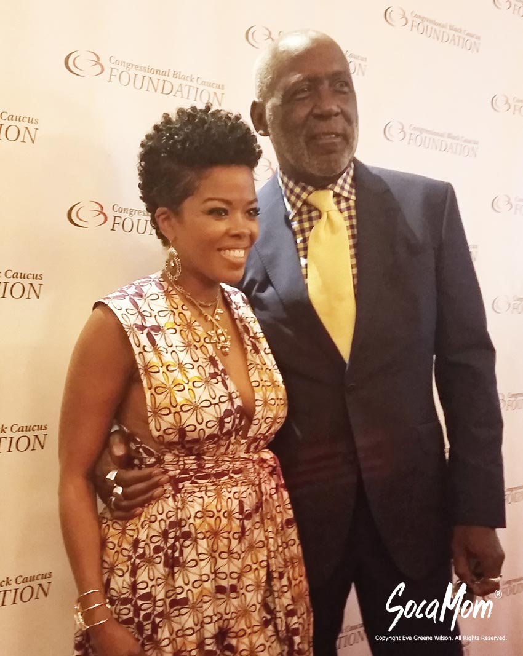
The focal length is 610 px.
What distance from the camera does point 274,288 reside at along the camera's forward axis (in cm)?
136

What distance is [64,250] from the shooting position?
5.06ft

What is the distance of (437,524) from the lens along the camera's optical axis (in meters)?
1.36

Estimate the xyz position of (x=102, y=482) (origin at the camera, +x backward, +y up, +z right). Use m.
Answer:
(-1.18, -0.30, -0.31)

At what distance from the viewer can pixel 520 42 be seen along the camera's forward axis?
88.0 inches

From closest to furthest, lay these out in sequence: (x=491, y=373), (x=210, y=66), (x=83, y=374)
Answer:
(x=83, y=374), (x=491, y=373), (x=210, y=66)

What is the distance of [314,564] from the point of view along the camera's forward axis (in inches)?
52.3

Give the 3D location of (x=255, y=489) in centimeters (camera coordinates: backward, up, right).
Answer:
(-123, -33, -1)

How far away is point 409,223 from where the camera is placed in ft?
4.46

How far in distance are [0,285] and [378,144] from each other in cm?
124

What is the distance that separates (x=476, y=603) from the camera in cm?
221

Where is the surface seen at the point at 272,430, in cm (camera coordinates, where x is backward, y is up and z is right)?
(-128, -21, 2)

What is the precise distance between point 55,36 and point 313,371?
1033mm

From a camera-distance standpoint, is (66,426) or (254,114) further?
(254,114)

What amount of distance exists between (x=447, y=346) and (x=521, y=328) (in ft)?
3.59

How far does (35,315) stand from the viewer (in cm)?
152

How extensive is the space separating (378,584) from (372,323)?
0.58 m

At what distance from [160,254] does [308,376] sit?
61 centimetres

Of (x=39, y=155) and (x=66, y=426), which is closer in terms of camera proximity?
(x=66, y=426)

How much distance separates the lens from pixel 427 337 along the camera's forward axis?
53.0 inches

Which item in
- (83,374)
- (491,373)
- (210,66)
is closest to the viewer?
(83,374)

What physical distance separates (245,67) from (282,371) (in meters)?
0.93
